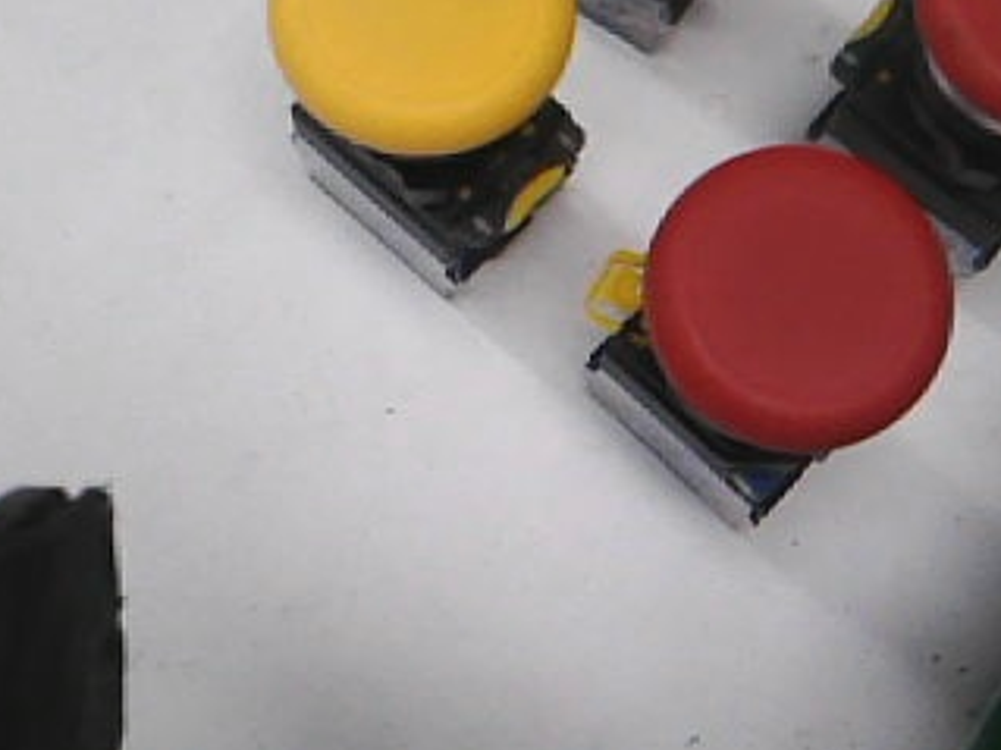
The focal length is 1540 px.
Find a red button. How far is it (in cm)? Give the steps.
Location: (795, 277)
Opposite edges: (728, 160), (866, 435)
Apparent size = sqrt((866 - 728)^2 + (435 - 160)^2) = 308 px
Real size: about 3.7 cm
Distance = focal length * real size / apparent size = 1540 * 3.7 / 308 = 18.5 cm
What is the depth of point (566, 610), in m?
0.241
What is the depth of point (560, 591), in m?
0.242
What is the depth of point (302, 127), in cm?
22.7
